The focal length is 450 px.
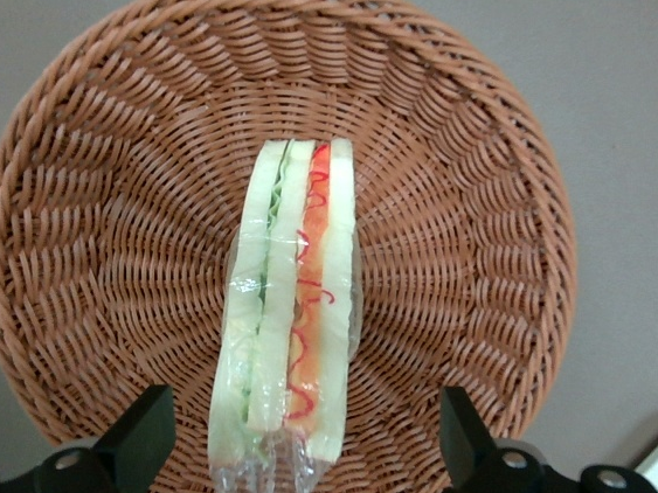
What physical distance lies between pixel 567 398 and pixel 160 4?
32.0 centimetres

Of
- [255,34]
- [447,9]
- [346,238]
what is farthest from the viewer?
[447,9]

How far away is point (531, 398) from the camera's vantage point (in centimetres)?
22.5

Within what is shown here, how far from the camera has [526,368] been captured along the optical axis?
0.731ft

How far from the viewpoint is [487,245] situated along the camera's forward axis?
0.817 ft

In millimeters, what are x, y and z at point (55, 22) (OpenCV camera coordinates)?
(-151, -123, 254)

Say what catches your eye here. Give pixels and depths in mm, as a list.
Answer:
- basket (458, 137): 228 mm

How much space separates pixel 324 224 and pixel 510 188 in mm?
95

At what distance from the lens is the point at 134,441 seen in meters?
0.123

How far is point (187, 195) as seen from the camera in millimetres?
256

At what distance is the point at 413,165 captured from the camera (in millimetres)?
250

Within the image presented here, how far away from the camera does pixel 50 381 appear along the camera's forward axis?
0.798 ft

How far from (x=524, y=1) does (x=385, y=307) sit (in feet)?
0.615

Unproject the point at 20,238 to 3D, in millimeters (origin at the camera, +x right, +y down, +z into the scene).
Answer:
(-154, -4, 230)

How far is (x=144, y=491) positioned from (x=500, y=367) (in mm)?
182

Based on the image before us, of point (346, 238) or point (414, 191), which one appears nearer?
point (346, 238)

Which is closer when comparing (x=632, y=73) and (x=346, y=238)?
(x=346, y=238)

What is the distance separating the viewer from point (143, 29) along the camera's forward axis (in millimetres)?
201
